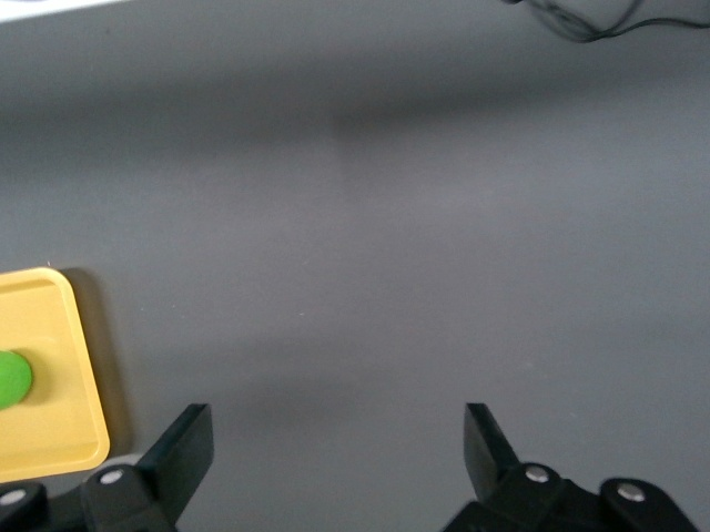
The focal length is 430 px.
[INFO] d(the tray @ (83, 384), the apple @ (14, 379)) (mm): 75
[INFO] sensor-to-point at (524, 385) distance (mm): 545
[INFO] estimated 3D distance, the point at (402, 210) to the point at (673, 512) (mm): 453
